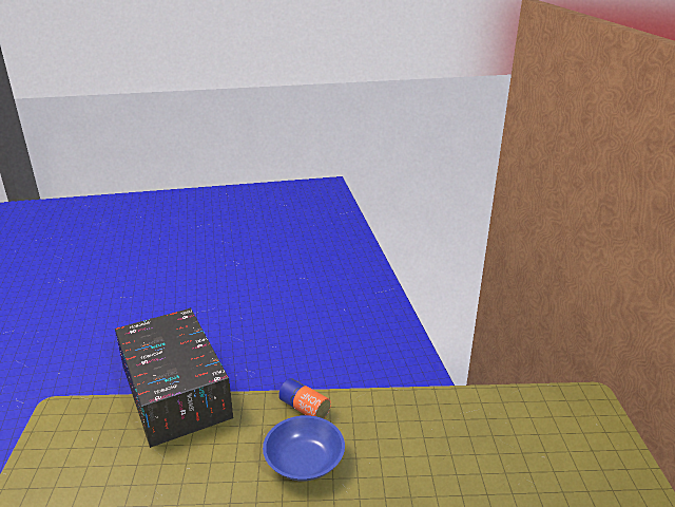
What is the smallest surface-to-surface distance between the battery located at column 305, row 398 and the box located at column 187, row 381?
50 mm.

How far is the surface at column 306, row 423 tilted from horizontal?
57°.

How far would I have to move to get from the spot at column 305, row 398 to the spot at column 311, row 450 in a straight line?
54 mm.

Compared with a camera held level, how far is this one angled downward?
30°.

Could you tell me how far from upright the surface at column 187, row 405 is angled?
0°.

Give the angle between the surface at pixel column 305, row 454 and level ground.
0°.

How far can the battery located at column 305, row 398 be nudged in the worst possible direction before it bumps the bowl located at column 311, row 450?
8 mm.

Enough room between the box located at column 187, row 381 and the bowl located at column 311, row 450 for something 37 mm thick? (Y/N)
Y.

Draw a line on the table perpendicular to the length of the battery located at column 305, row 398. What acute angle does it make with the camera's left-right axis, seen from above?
52°.

